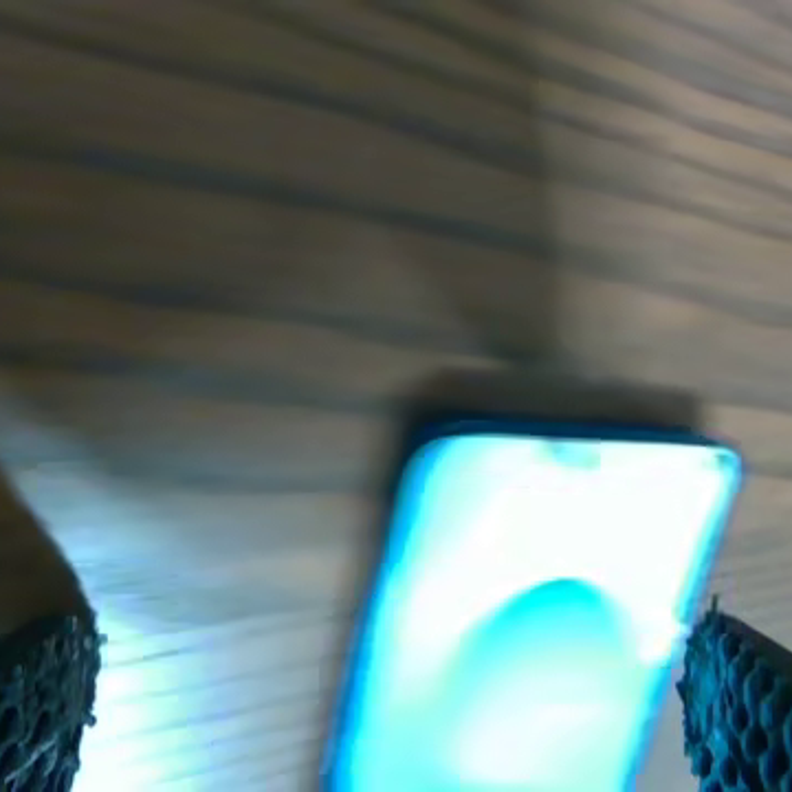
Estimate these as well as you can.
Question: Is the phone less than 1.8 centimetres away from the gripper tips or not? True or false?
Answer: False

